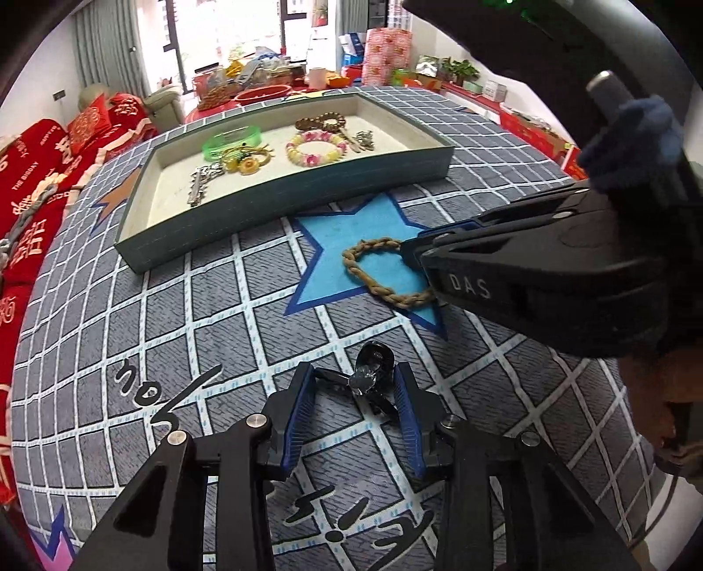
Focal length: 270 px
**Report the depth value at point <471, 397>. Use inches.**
4.8in

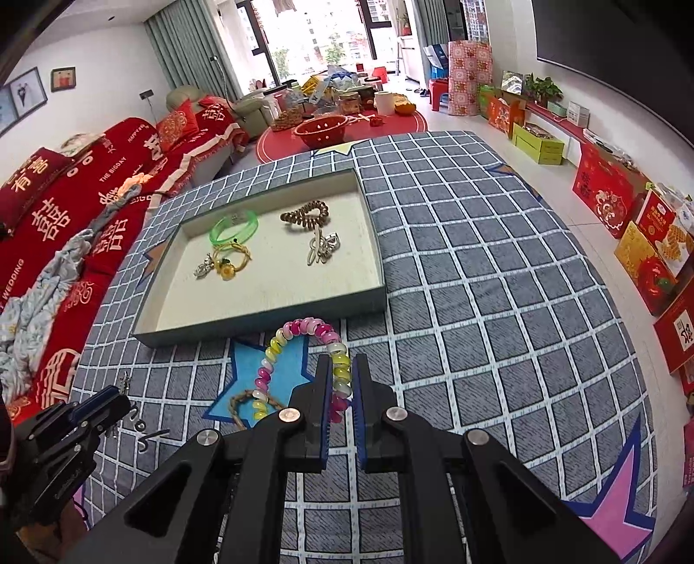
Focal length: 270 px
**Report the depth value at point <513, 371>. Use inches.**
6.8in

